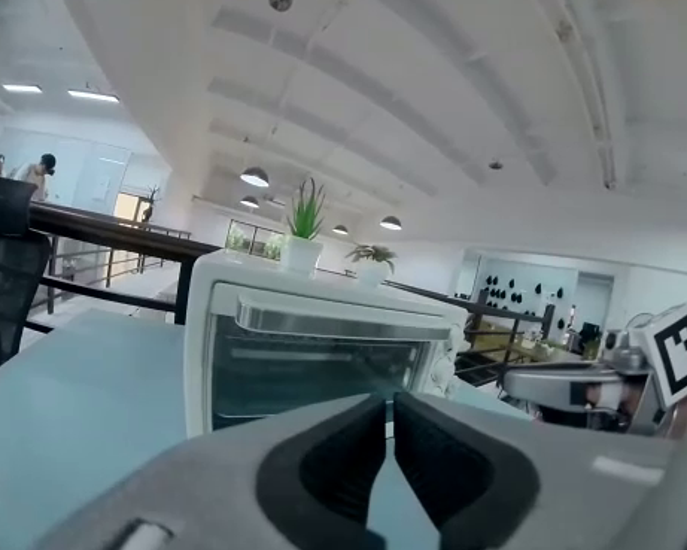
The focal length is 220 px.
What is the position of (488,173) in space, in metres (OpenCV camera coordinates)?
(2.762, -2.079, 3.655)

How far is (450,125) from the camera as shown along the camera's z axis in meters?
2.974

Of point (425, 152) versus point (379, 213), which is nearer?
point (425, 152)

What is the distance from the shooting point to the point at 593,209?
2.427 m

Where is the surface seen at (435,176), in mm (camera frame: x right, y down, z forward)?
(1937, -2191, 4416)

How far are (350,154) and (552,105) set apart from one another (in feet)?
12.036

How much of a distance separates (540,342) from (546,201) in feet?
10.972

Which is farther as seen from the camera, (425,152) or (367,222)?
(367,222)

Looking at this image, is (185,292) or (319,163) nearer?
(185,292)

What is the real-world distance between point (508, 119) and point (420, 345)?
12.150 ft

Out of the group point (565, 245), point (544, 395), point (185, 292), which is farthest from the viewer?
point (565, 245)

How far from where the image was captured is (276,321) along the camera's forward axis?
0.652ft

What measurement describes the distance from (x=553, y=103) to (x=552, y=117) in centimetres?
23.7

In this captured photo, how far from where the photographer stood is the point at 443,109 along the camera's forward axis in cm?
272.5

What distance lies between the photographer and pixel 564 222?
2.920 meters

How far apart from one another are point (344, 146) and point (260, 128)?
168.5 cm

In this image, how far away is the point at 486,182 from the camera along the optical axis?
392.5 centimetres

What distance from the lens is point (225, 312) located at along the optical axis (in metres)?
0.215

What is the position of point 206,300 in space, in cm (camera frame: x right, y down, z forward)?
(-13.0, 2.2, 20.4)

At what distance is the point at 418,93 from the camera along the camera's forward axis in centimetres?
261.4

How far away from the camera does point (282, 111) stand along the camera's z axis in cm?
349.4

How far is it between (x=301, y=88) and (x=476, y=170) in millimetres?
3463

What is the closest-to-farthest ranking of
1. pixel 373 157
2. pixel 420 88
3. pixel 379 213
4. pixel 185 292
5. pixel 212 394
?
1. pixel 212 394
2. pixel 185 292
3. pixel 420 88
4. pixel 373 157
5. pixel 379 213
